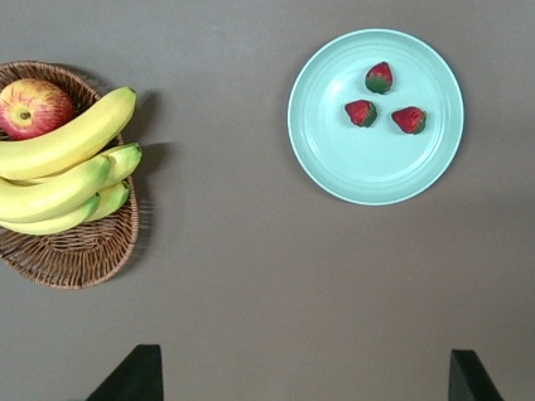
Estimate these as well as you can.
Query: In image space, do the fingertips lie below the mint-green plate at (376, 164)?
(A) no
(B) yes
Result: (B) yes
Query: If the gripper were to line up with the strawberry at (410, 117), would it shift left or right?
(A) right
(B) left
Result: (A) right
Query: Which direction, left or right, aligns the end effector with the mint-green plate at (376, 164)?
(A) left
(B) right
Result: (B) right
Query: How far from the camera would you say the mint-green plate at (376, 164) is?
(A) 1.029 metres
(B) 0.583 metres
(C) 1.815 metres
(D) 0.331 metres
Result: (B) 0.583 metres
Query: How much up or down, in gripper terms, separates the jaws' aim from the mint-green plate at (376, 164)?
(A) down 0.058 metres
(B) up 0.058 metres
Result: (B) up 0.058 metres
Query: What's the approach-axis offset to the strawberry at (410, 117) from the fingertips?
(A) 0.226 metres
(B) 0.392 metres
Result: (B) 0.392 metres
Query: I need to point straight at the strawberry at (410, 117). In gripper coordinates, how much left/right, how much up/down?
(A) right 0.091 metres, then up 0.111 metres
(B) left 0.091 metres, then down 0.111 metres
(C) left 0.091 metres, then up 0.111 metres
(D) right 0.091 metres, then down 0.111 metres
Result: (A) right 0.091 metres, then up 0.111 metres
